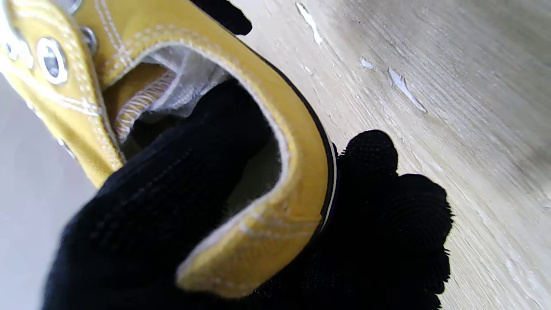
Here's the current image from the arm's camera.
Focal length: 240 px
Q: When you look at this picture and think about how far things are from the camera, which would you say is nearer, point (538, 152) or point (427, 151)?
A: point (538, 152)
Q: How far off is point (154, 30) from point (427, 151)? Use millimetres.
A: 154 mm
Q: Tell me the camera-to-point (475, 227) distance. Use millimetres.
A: 128 mm
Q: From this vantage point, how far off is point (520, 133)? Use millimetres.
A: 100 mm
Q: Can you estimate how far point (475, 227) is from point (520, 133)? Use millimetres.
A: 56 mm
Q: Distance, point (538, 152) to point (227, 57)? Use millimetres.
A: 130 mm
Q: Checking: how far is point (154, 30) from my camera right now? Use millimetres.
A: 74 mm
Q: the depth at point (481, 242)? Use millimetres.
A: 128 mm
